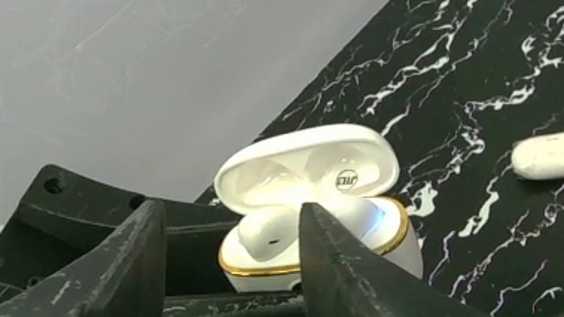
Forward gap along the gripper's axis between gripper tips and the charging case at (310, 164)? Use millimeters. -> Measured along the approach axis, the fingertips are short of the charging case at (310, 164) by 16 millimetres.
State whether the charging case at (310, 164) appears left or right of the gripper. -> Relative to the end effector, the charging case at (310, 164) falls on the right.
